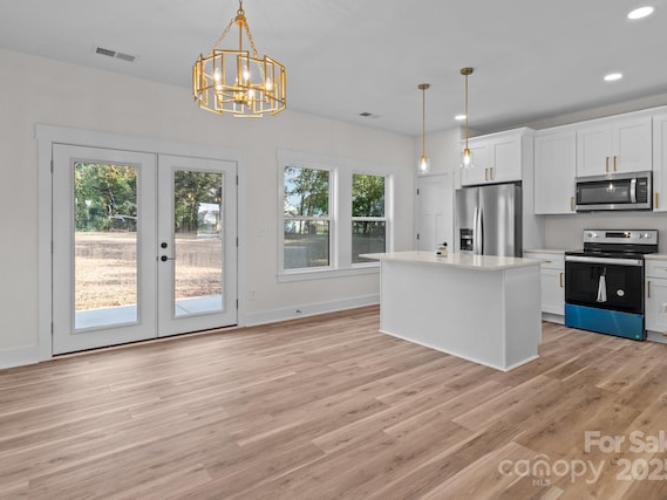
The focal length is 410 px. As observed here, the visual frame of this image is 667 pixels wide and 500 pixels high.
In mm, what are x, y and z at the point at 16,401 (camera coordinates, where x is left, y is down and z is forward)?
(2239, 1069, 2877)

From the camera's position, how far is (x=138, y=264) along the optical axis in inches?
167

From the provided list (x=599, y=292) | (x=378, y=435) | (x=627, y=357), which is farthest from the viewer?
(x=599, y=292)

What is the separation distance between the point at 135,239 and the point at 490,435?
12.1 feet

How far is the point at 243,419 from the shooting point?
8.57 feet

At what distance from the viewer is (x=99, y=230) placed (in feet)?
13.2

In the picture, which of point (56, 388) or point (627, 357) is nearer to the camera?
point (56, 388)

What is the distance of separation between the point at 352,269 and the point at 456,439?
3.96m

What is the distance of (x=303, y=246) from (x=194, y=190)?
1.75m

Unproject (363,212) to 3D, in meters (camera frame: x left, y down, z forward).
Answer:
(-0.48, -0.60, 6.50)

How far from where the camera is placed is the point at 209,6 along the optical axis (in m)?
2.84

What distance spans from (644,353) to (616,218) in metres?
1.85

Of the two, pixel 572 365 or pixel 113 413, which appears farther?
pixel 572 365

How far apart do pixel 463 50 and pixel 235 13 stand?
1951 mm

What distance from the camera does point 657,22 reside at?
310cm

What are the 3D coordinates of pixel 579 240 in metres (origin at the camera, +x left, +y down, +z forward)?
(-3.25, -0.12, 5.43)

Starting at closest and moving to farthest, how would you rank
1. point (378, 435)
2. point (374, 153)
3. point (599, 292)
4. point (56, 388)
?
point (378, 435) → point (56, 388) → point (599, 292) → point (374, 153)

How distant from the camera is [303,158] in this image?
555cm

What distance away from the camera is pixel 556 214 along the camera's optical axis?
220 inches

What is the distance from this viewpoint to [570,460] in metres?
2.15

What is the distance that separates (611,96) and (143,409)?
5.72 m

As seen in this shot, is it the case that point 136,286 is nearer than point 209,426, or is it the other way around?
point 209,426

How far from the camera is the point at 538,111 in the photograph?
17.8 feet
